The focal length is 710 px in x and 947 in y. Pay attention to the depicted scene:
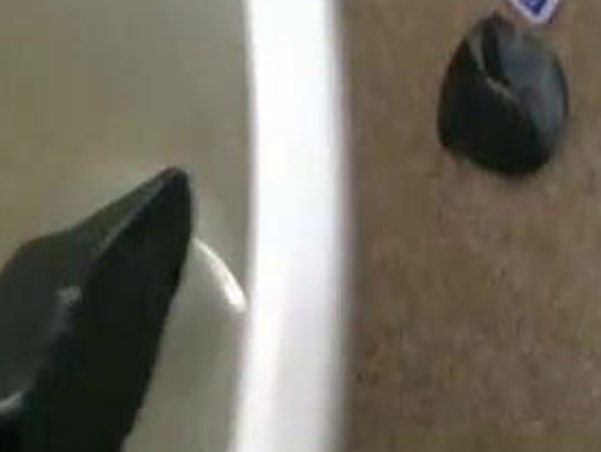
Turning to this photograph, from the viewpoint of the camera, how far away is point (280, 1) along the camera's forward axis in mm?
86

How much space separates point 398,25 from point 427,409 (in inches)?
5.90

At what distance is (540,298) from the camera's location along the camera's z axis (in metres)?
0.333

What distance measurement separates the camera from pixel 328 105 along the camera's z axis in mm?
83

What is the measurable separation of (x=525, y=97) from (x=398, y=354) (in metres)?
0.116

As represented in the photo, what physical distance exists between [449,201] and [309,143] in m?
0.277

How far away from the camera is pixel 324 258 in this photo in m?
0.080

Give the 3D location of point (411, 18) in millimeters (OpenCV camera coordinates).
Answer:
(60, -82, 369)

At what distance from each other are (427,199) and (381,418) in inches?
3.28

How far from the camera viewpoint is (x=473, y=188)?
1.143 ft

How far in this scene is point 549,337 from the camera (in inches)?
12.96

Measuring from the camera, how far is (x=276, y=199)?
0.266 feet

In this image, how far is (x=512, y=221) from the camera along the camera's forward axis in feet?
1.122

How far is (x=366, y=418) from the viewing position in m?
0.336

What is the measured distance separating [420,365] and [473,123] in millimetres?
95

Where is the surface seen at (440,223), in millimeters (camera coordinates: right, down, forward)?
(71, -1, 348)

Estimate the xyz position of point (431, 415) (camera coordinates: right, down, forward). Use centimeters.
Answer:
(6.3, 6.7, 33.1)
